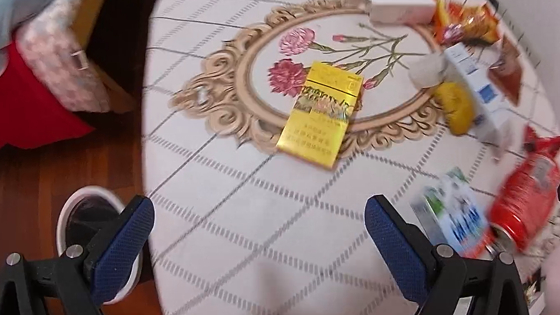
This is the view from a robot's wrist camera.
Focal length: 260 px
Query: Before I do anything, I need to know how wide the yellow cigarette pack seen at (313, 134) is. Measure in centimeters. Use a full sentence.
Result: The yellow cigarette pack seen at (313, 134) has a width of 5.4 centimeters.
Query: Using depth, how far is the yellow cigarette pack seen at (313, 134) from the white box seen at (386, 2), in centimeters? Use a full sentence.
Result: The actual distance between the yellow cigarette pack seen at (313, 134) and the white box seen at (386, 2) is close to 18.5 centimeters.
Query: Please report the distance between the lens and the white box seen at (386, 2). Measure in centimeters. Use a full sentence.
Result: In this image, the depth of the white box seen at (386, 2) is roughly 25.1 centimeters.
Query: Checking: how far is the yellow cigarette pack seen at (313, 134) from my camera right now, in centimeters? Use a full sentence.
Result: Seen from the camera, the yellow cigarette pack seen at (313, 134) lies at a depth of 23.0 centimeters.
